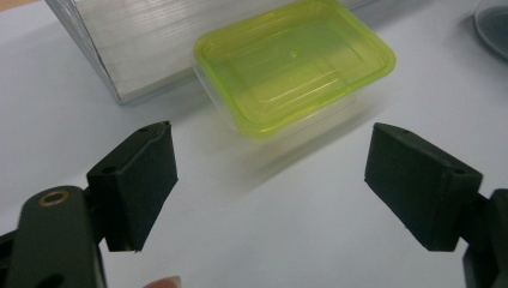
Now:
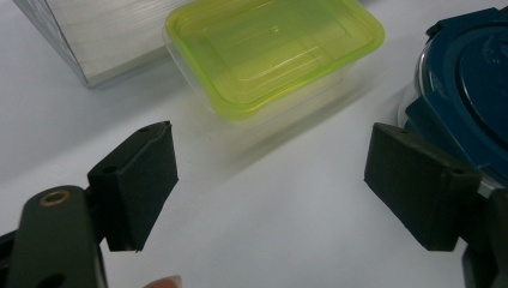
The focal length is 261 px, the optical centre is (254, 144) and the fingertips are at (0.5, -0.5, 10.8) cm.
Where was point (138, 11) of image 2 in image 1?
[166, 35]
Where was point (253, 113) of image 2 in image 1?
[271, 133]
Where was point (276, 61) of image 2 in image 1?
[294, 84]
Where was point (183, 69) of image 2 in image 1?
[208, 88]
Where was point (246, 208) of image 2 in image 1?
[262, 220]
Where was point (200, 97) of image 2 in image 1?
[223, 115]
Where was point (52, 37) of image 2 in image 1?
[91, 58]
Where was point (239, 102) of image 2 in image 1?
[258, 122]
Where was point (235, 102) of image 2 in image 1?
[255, 122]
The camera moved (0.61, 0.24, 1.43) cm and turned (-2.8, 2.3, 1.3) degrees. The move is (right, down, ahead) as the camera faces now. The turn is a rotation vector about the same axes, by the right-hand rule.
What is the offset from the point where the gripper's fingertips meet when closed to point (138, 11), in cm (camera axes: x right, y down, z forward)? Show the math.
Match in image 1: (166, 35)
Lens distortion: small, but the shift is too small to rely on once the turn is undone
Estimated depth ≈ 24.8 cm
Right of the camera = (x − centre x) × depth ÷ focal length = (138 − 254) × 24.8 ÷ 261 = -11.0 cm
Down from the camera = (y − centre y) × depth ÷ focal length = (11 − 144) × 24.8 ÷ 261 = -12.6 cm
From the fingertips = (right, down, depth) − fingertips = (-11.0, -12.6, 24.8) − (0.5, -0.5, 10.8) = (-11.5, -12.1, 14.0) cm
Is that point where the fingertips would close? no
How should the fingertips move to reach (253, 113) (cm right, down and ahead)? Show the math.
Match in image 1: (271, 133)
Lens distortion: small
With the camera's turn undone = (271, 133) rotated by (2.8, -2.3, -1.3) degrees = (260, 120)
Disparity in x = 260 − 253 = 7 px, too small to triangulate
Estimated depth ≈ 16.6 cm
Right of the camera = (x − centre x) × depth ÷ focal length = (253 − 254) × 16.6 ÷ 261 = -0.1 cm
Down from the camera = (y − centre y) × depth ÷ focal length = (113 − 144) × 16.6 ÷ 261 = -2.0 cm
From the fingertips = (right, down, depth) − fingertips = (-0.1, -2.0, 16.6) − (0.5, -0.5, 10.8) = (-0.6, -1.5, 5.8) cm
Is that point where the fingertips would close? no
